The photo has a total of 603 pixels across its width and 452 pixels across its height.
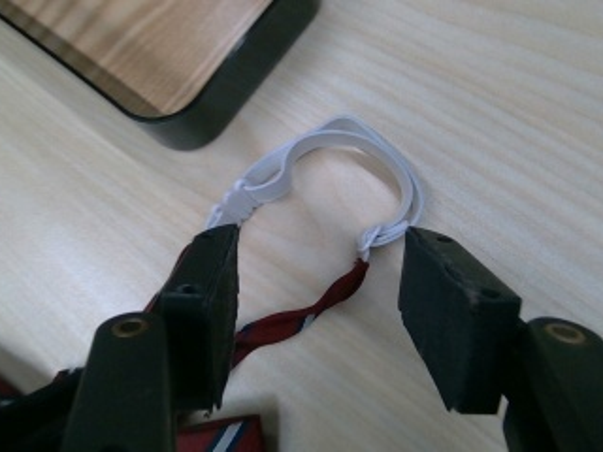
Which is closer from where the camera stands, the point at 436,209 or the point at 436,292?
the point at 436,292

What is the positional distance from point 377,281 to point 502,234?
4.7 centimetres

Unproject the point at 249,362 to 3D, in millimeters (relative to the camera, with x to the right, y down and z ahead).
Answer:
(-19, 50, 148)

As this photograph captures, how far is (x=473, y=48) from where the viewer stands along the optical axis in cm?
16.4

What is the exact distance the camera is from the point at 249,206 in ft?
0.51

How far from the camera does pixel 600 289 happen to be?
5.62 inches

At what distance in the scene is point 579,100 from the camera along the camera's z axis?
15.6 cm

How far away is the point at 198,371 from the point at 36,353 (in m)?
0.12

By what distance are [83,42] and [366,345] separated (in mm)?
170

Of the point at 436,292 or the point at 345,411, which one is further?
the point at 345,411

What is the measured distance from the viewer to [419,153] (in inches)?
6.19

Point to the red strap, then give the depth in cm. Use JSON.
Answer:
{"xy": [306, 317], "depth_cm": 14.7}

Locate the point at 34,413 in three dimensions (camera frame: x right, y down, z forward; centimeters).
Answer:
(-4.0, 2.8, 5.9)

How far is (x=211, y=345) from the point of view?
0.235ft

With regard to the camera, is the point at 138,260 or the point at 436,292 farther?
the point at 138,260

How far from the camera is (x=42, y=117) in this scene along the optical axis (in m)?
0.17

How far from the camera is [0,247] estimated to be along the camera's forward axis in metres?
0.17

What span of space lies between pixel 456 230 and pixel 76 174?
0.506ft
